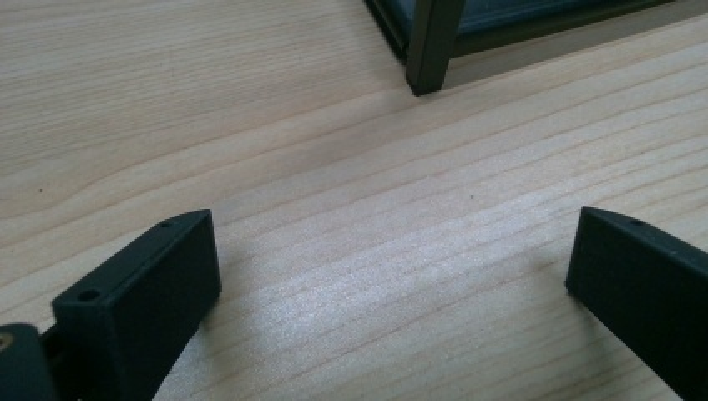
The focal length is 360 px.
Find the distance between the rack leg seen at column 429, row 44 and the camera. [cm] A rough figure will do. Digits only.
9
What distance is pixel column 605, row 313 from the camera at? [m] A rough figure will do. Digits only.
0.07
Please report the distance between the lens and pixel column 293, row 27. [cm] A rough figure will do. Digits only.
12
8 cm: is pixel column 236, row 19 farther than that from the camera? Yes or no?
yes
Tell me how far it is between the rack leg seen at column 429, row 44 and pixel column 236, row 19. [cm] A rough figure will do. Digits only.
7
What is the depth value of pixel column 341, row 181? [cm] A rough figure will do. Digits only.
9
